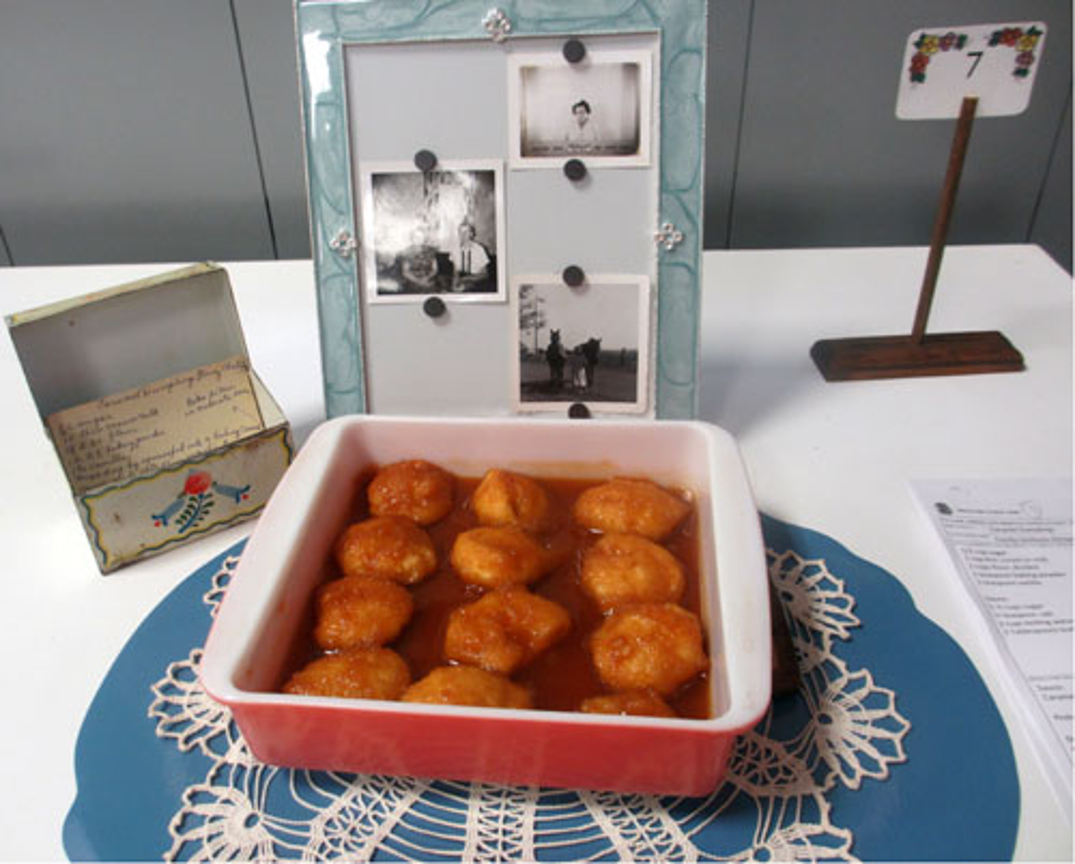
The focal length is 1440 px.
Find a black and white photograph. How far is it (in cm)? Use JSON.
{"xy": [433, 233], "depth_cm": 81.8}
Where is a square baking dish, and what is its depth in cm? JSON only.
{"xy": [491, 729], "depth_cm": 62.1}
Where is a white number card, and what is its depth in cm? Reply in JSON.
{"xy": [970, 69], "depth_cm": 87.6}
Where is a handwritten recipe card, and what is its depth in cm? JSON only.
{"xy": [155, 424], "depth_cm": 81.0}
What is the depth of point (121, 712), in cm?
69.9
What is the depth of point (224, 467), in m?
0.782
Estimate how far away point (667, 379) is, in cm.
83.4
